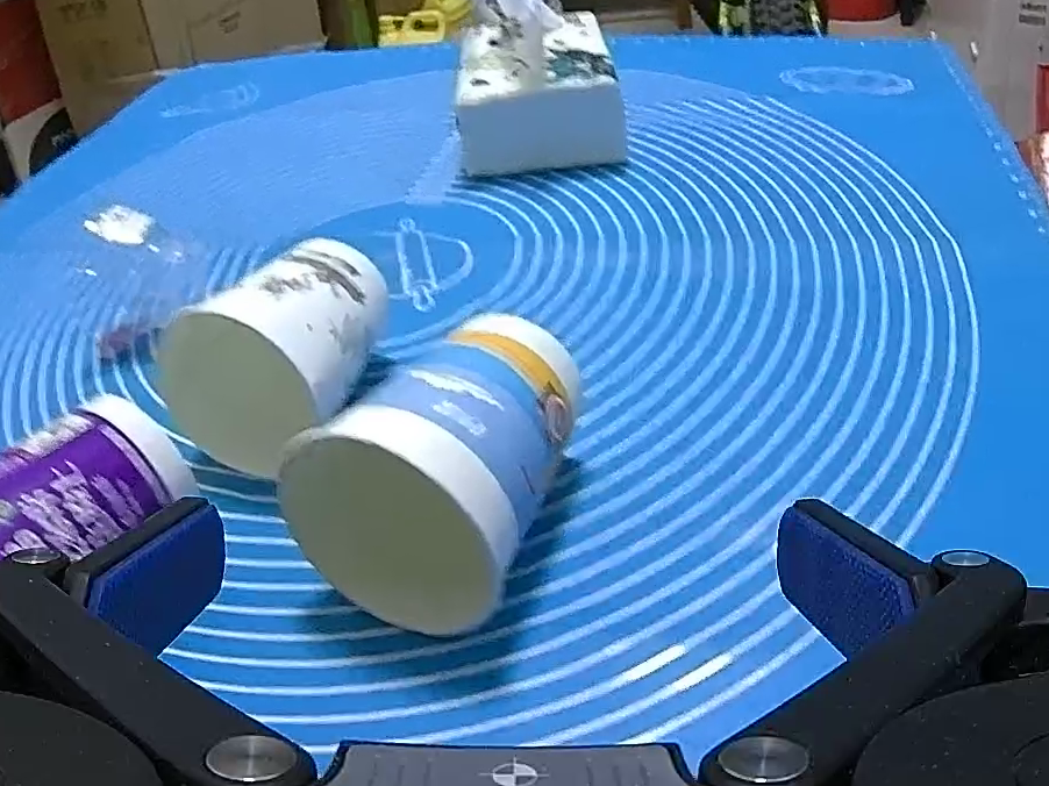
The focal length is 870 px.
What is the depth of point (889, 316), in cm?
34.0
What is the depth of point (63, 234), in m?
0.52
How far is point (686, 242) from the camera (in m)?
0.41
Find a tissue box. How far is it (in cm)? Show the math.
Position in the image: (571, 116)
Edges: (455, 101), (618, 84)
Span in pixels = sqrt((618 - 455)^2 + (101 - 84)^2) = 164 px
Physical span: about 8.9 cm
Depth = focal length * physical span / span in pixels = 870 * 8.9 / 164 = 47.2 cm
